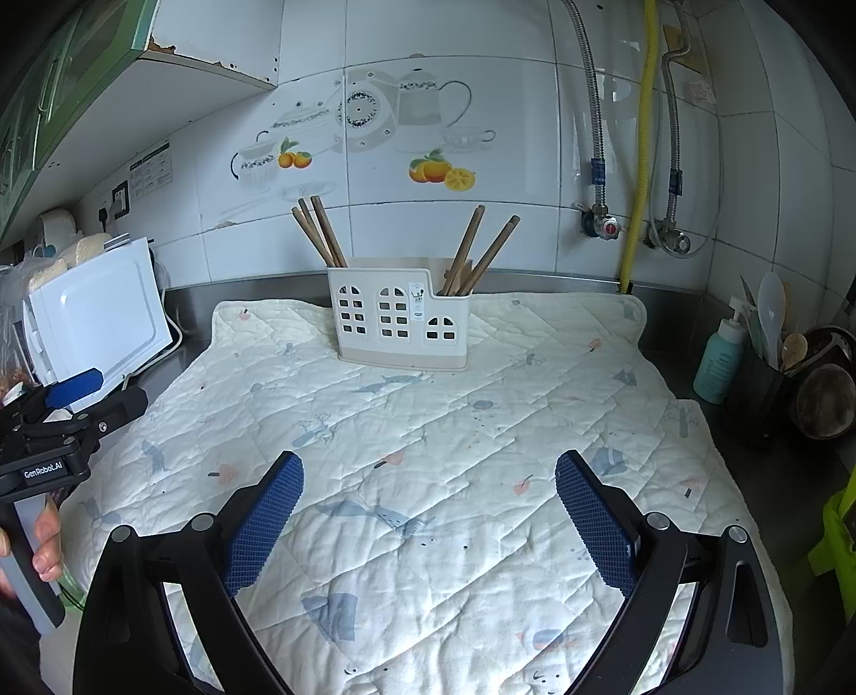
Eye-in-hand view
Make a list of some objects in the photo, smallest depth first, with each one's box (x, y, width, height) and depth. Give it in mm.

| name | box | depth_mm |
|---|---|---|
| white quilted mat | [62, 294, 731, 401] | 225 |
| brown wooden chopstick | [439, 205, 46, 91] | 348 |
| brown wooden chopstick | [292, 207, 45, 60] | 377 |
| brown wooden chopstick | [456, 215, 65, 81] | 384 |
| brown wooden chopstick | [310, 196, 37, 72] | 387 |
| white plastic utensil holder | [327, 258, 143, 112] | 425 |

